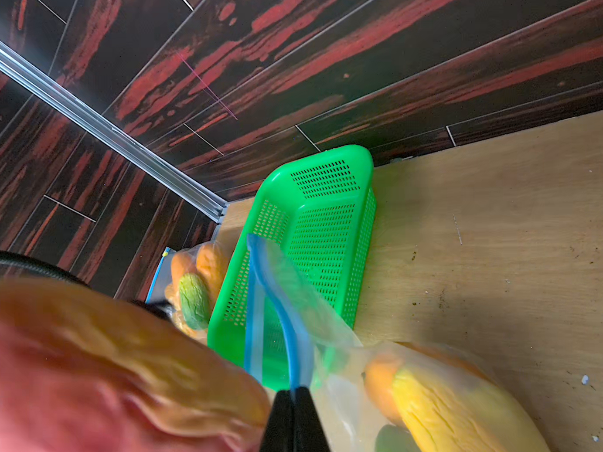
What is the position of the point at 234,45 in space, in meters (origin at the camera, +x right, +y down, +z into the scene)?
(-0.099, -0.246, 0.432)

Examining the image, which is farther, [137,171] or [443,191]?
[137,171]

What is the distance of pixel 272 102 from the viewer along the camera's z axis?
0.51 metres

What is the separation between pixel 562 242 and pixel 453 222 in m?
0.12

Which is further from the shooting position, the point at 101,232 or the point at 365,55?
the point at 101,232

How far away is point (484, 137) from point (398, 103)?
14.9cm

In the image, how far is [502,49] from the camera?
14.25 inches

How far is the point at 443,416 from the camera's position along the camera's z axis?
0.21 metres

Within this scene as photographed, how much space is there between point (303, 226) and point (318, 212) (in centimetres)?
4.3

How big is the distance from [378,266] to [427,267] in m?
0.07

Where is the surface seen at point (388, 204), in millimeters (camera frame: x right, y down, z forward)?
(151, -35, 523)

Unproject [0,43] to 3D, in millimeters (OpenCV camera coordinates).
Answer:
(-593, -334, 554)

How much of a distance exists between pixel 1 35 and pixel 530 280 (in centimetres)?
94.4

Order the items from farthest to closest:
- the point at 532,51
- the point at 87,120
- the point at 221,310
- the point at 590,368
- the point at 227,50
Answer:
the point at 87,120
the point at 221,310
the point at 227,50
the point at 532,51
the point at 590,368

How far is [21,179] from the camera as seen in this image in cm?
59.5

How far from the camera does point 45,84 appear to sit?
61.4 centimetres

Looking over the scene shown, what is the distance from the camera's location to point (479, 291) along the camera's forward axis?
0.38 metres

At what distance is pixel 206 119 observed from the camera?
0.59 m

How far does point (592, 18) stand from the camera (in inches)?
12.55

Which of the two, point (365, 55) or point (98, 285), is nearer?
point (365, 55)

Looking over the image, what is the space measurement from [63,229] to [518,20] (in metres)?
0.87

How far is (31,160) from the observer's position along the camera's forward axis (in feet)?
2.00

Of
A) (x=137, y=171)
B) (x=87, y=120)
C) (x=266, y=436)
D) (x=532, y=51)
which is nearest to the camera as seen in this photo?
(x=266, y=436)
